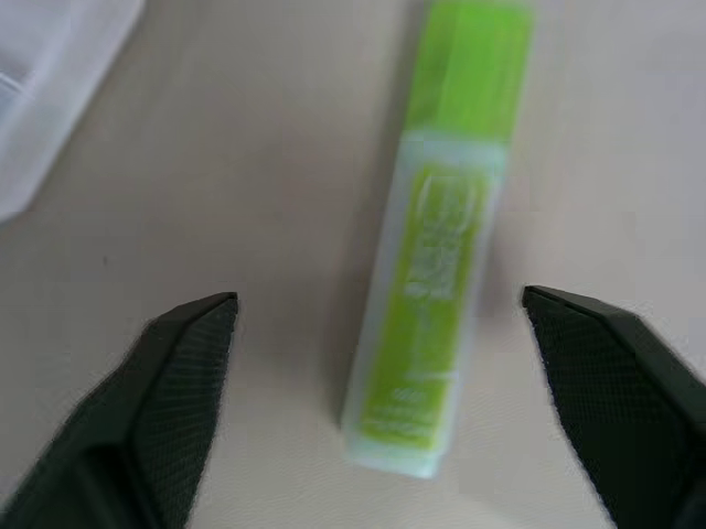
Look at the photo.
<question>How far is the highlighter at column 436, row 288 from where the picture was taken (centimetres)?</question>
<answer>10.3</answer>
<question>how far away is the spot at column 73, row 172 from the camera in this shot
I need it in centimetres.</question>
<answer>11.7</answer>
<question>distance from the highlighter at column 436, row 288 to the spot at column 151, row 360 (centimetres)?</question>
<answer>6.4</answer>
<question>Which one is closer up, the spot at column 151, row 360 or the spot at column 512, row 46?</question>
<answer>spot at column 151, row 360</answer>
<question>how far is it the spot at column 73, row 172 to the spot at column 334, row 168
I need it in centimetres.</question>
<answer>7.1</answer>
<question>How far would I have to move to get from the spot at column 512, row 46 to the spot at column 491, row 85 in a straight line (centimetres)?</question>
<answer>1.1</answer>
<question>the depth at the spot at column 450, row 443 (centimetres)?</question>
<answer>11.0</answer>
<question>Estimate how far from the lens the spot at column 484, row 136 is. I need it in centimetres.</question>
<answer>10.2</answer>
